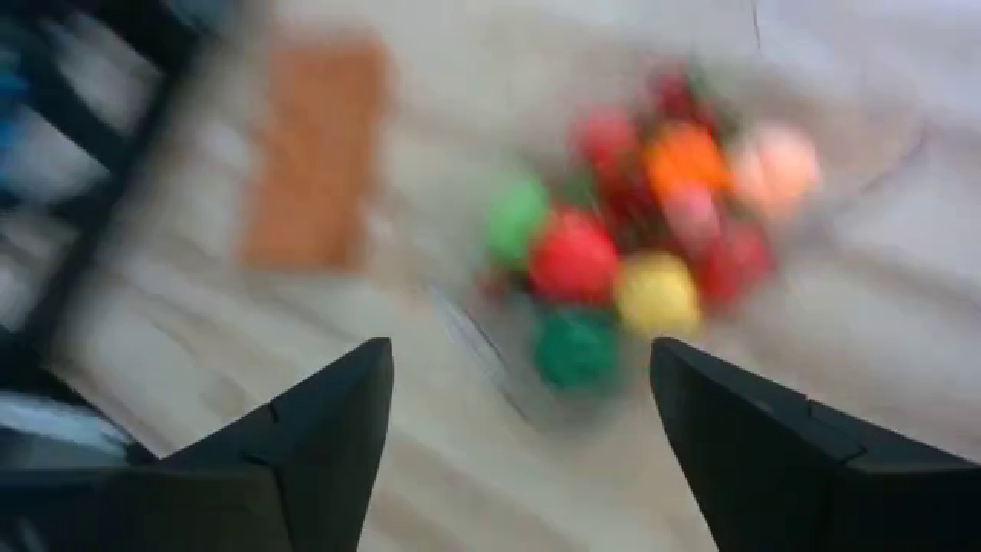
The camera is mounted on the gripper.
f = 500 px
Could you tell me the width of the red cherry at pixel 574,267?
5 centimetres
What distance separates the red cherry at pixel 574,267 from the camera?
31 centimetres
